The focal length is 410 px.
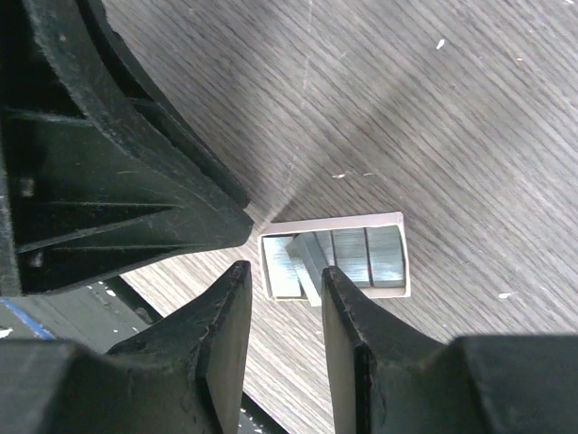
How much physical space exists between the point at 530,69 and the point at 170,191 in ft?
0.391

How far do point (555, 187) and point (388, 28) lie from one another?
0.078 meters

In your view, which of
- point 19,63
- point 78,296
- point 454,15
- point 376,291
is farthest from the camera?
point 78,296

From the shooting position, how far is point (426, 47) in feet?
0.441

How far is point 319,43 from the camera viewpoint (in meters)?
0.144

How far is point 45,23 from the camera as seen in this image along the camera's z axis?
0.068 m

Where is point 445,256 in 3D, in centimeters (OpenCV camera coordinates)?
(6.0, 1.5, 15.5)

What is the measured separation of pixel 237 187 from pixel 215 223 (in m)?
0.021

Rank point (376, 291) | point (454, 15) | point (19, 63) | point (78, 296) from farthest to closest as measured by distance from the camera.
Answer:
point (78, 296) → point (376, 291) → point (454, 15) → point (19, 63)

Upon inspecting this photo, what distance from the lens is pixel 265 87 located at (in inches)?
6.07

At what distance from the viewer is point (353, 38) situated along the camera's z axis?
140 millimetres

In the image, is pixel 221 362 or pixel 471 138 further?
pixel 471 138

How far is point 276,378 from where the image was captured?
0.650ft

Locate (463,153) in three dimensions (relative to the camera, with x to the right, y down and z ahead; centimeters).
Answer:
(6.1, -2.2, 14.1)

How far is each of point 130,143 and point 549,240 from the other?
0.457 ft

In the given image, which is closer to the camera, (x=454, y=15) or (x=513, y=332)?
(x=454, y=15)

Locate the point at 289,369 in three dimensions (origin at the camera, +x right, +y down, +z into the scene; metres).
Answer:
(0.001, 0.073, 0.194)

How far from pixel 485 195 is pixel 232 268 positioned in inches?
3.64

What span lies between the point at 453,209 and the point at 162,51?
12.7cm

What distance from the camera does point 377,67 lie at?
141mm

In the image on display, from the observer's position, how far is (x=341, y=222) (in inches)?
6.15

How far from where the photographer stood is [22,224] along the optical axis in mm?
105

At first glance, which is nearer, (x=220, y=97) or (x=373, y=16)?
(x=373, y=16)
